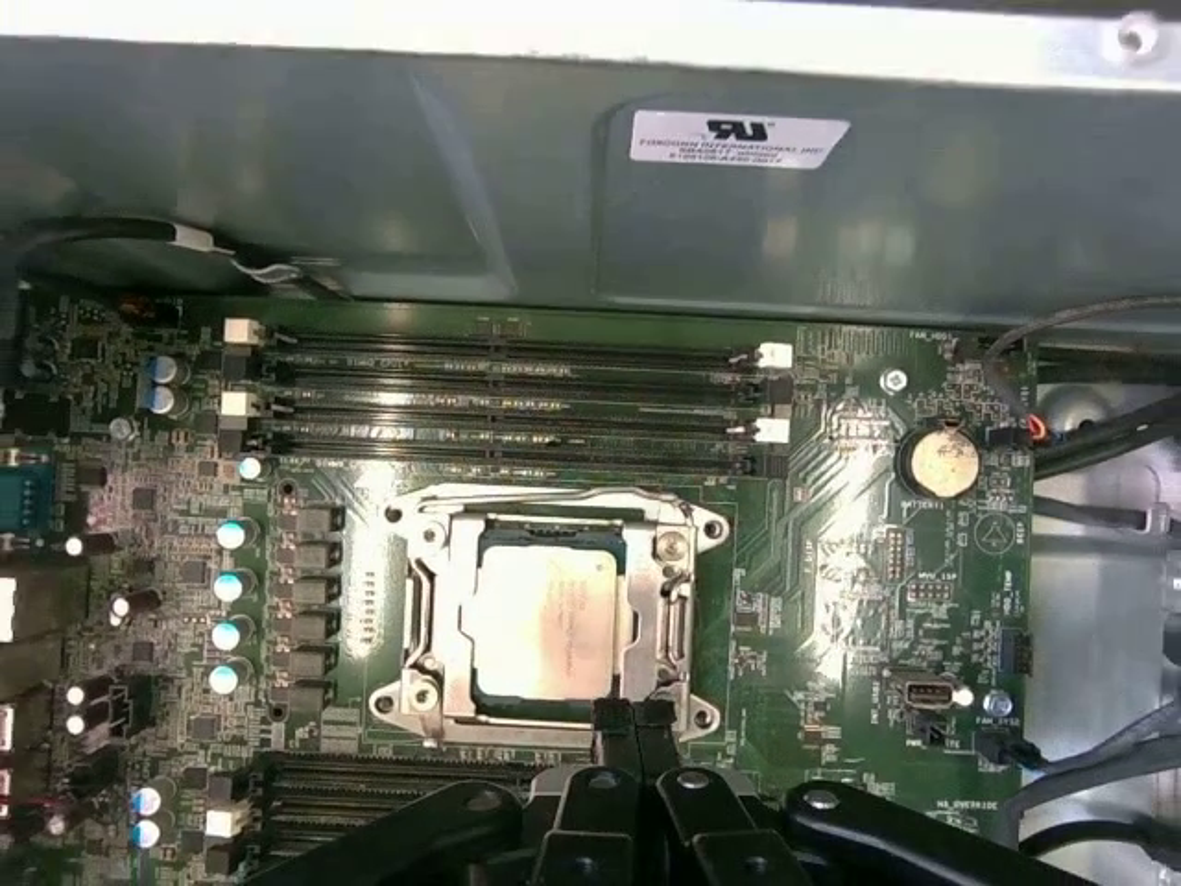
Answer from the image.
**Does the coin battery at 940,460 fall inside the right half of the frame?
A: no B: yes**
B

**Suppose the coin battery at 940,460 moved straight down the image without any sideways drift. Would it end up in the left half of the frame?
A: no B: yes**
A

